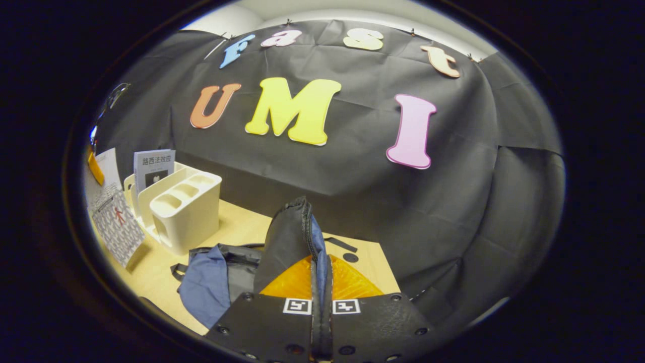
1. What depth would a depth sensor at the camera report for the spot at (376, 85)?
45 cm
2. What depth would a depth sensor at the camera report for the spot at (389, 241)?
59 cm
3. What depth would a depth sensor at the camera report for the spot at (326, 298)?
7 cm
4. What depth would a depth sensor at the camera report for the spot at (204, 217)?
38 cm
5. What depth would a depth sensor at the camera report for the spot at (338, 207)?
59 cm
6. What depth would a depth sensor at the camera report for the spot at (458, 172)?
43 cm
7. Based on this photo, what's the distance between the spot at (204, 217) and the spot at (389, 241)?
65 cm
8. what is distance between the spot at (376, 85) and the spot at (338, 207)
54 cm
